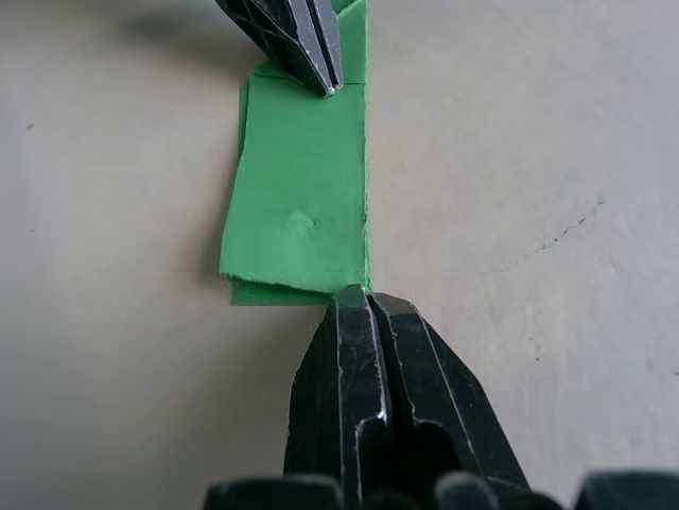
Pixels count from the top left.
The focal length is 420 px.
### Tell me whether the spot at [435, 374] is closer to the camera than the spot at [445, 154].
Yes

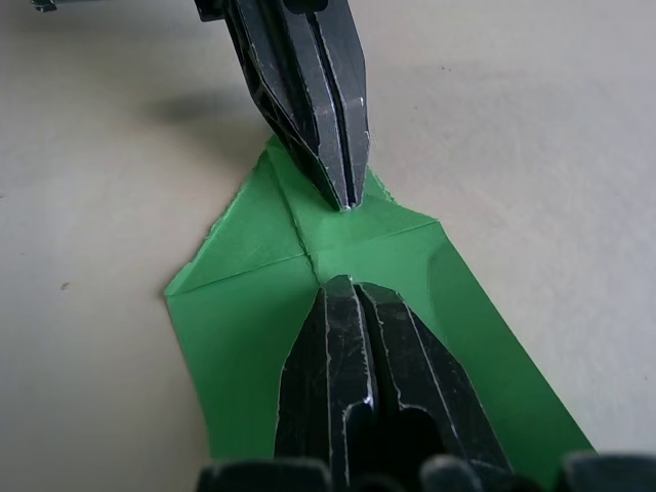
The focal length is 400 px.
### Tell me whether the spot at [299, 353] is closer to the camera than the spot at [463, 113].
Yes

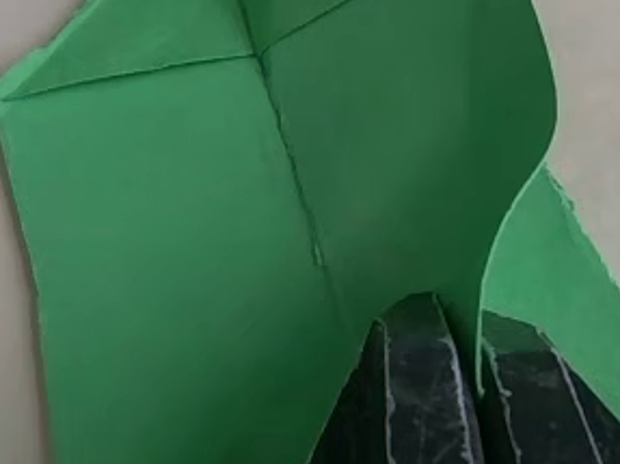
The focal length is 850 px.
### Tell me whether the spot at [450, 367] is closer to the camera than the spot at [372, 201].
Yes

